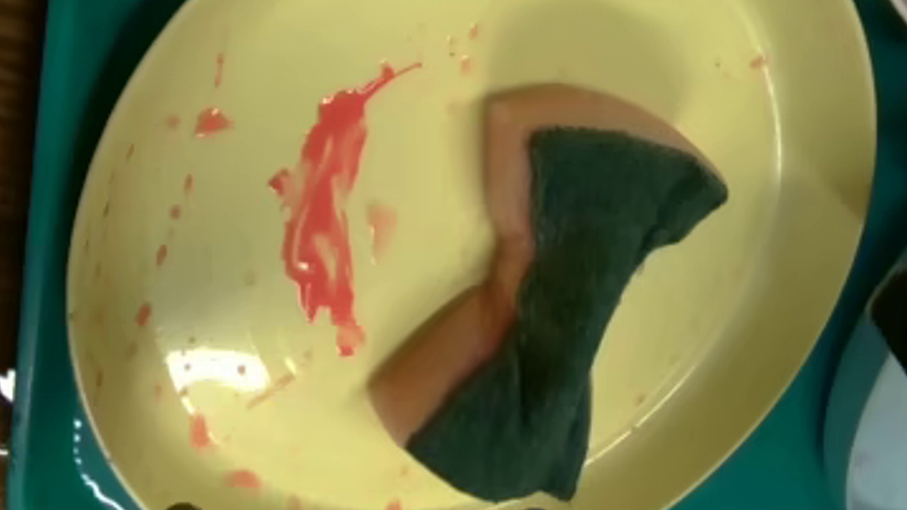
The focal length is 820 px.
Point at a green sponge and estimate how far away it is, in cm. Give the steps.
Position in the image: (622, 193)
Edges: (493, 501), (639, 140)
Size in the image = √((639 - 493)² + (501 - 140)²) = 389 px
Real size ≈ 8.6 cm
Distance = focal length × real size / size in the image = 820 × 8.6 / 389 = 18.1 cm
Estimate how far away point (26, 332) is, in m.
0.168
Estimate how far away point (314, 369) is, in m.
0.201
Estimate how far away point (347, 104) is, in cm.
17.3
